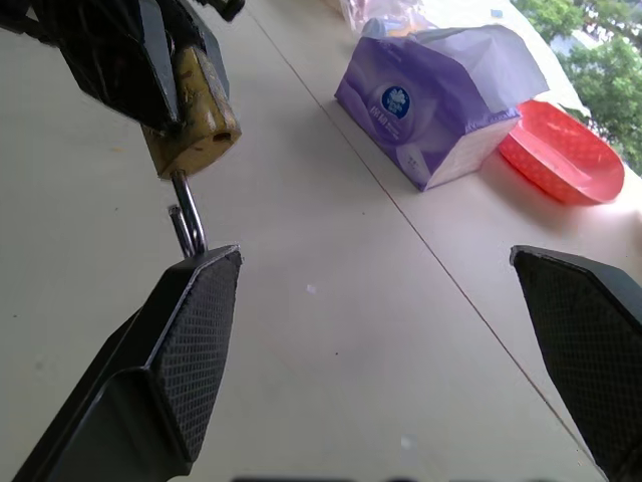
How much distance separates the camera from pixel (260, 21)? Roughly is fine. Answer in a sentence.
Pixel (260, 21) appears at a camera distance of 42 cm.
Quick one: depth of pixel (432, 263)? Roughly is fine. Answer in a sentence.
Judging by eye, pixel (432, 263) is 30 cm from the camera.
Pixel (402, 49) vs pixel (154, 24), which is nearer the lens? Answer in a sentence.
Pixel (402, 49) and pixel (154, 24) differ in depth, and the closer of them is pixel (154, 24).
How far back is pixel (443, 197) relative to pixel (489, 67), as seen by the camera? Roughly is fine. Answer in a sentence.
The extra depth of pixel (443, 197) over pixel (489, 67) is 5 cm.
Does the gap between the lens and pixel (222, 103) exceed 20 cm? Write 1 for yes and 0 for no.
0
